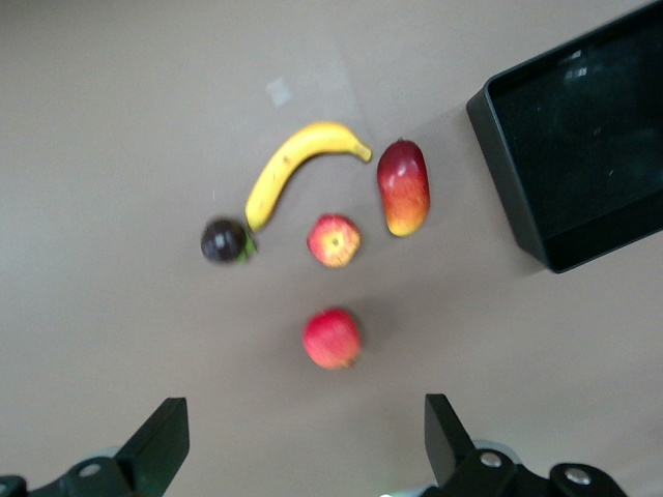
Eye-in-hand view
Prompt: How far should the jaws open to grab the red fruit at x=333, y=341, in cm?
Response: 7 cm

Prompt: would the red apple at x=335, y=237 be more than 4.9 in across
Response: Nope

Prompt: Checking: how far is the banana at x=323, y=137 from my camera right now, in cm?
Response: 50 cm

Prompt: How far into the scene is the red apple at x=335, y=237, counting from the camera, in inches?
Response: 20 in

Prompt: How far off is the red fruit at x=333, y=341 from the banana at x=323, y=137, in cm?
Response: 26 cm

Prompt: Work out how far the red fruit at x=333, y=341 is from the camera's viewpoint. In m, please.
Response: 0.53 m

